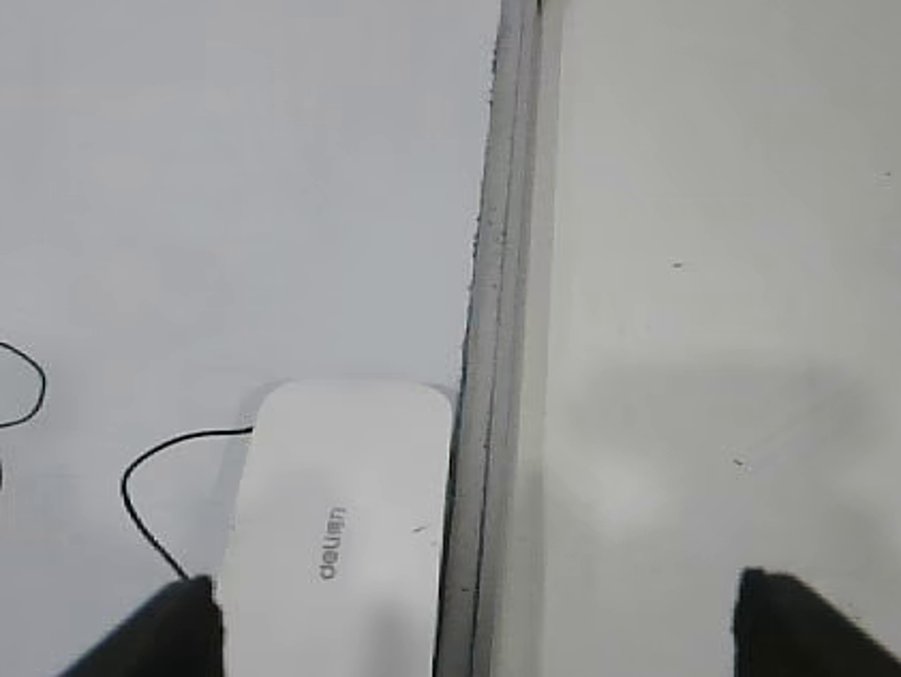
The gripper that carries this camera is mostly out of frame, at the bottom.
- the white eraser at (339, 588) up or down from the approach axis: down
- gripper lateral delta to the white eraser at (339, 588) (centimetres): 3 to the left
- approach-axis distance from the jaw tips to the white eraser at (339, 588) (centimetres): 15
